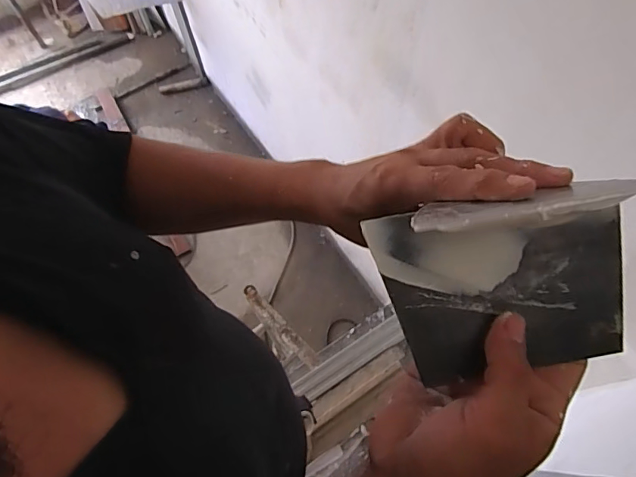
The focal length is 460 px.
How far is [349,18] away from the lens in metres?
1.428

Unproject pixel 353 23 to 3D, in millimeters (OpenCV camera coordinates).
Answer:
(106, -649, 1427)

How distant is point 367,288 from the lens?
2.732 m

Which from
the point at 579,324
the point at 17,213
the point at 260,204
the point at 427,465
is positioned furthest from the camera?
the point at 260,204

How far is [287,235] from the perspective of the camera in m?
2.796

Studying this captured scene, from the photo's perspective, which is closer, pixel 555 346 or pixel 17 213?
pixel 555 346

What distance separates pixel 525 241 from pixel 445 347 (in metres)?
0.075

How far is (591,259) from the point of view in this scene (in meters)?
0.267

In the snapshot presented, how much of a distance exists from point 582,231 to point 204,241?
2722 mm

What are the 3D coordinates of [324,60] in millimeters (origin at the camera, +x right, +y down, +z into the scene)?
(22, -636, 1685)

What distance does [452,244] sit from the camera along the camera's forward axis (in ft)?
0.848

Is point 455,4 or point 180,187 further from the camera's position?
point 455,4

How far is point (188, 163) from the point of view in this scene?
0.398 metres

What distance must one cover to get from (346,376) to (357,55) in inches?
39.67

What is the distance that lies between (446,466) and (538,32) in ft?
3.878

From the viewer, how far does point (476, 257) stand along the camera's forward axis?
0.853ft

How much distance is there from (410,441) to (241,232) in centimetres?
265.3

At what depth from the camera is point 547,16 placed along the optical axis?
111.1cm

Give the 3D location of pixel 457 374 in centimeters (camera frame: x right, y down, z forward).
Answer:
(7.9, 7.7, 26.1)

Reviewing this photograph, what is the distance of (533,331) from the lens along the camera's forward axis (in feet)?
0.861

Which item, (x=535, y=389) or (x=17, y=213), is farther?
(x=17, y=213)

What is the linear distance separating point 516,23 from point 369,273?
1.770 meters

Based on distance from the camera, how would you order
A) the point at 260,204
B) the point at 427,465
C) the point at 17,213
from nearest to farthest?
the point at 427,465 < the point at 17,213 < the point at 260,204
